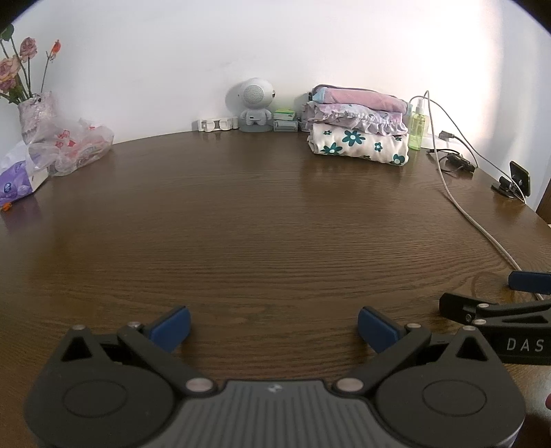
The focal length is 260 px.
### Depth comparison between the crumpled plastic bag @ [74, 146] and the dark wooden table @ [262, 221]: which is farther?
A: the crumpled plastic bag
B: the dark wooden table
A

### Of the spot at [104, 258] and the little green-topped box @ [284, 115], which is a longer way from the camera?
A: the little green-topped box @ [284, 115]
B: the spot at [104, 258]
A

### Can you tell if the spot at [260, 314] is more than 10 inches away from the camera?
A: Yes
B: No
B

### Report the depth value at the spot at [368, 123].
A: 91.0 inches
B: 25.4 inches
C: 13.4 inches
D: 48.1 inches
C

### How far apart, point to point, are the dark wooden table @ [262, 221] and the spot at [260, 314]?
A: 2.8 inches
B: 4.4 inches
B

